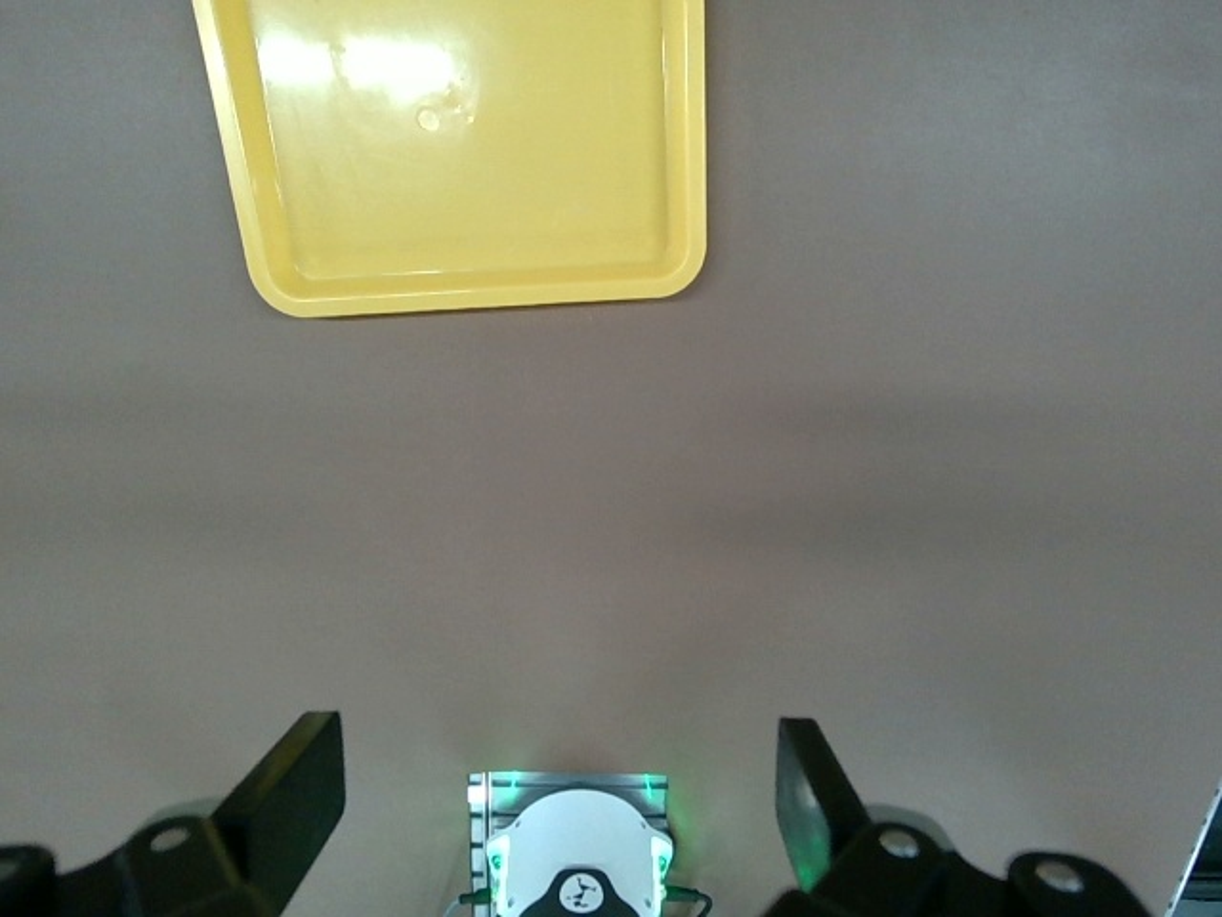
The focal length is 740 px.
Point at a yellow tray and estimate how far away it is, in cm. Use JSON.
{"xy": [434, 153], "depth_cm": 53.7}
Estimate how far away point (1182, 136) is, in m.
0.550
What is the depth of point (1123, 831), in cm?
78.1
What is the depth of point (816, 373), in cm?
60.2
